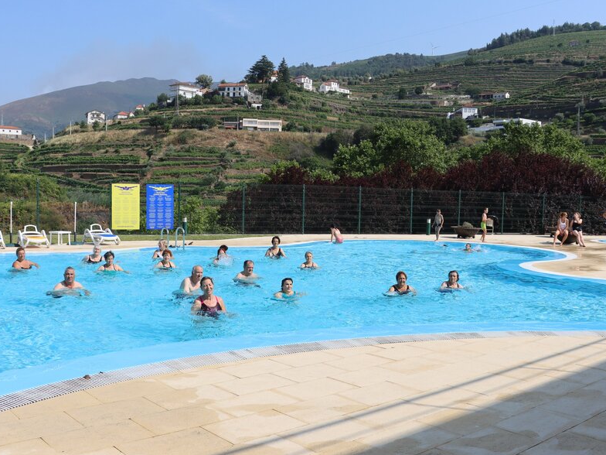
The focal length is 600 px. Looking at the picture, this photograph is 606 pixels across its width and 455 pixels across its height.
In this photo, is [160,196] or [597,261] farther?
[160,196]

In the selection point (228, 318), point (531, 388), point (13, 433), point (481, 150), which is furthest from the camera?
point (481, 150)

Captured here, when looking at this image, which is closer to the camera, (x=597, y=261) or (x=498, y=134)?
(x=597, y=261)

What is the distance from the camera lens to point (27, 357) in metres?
7.10

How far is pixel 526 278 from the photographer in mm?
12263

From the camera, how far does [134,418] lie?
148 inches

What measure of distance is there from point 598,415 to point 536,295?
791 centimetres

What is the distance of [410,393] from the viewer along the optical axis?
427 cm

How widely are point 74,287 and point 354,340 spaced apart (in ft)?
20.8

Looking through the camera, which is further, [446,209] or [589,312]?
[446,209]

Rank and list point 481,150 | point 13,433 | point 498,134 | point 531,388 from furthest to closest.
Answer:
1. point 498,134
2. point 481,150
3. point 531,388
4. point 13,433

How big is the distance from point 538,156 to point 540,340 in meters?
23.3

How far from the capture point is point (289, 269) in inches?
568

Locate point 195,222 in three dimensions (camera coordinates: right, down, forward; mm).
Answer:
(-4053, -186, 22637)

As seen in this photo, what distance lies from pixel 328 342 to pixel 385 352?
65 centimetres

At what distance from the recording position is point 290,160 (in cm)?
7878

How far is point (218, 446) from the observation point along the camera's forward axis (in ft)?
10.8

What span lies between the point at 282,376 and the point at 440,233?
71.0 feet

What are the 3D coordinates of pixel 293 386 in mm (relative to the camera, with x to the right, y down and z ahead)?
(-72, 1186, 4455)

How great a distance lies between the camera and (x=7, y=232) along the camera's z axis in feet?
67.3

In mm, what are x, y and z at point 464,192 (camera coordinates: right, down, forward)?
(6956, -1509, 25634)

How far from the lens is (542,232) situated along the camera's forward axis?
87.0ft

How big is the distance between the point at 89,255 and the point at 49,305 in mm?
3987
